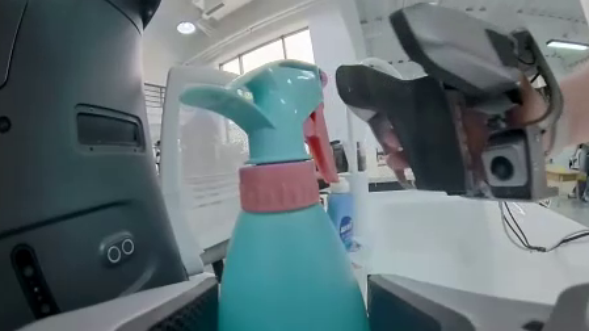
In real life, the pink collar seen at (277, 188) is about 3cm long.
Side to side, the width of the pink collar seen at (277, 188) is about 2cm.
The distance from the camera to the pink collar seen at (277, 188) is 8cm.
